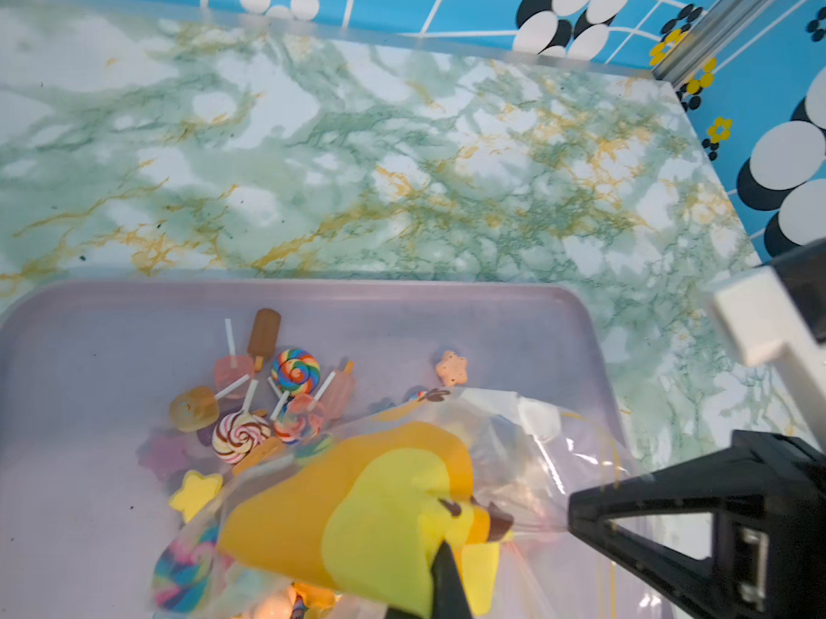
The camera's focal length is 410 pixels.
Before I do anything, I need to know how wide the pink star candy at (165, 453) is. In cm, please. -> Maybe 2.3 centimetres.
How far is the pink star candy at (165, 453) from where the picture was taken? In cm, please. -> 21.4 centimetres from the camera.
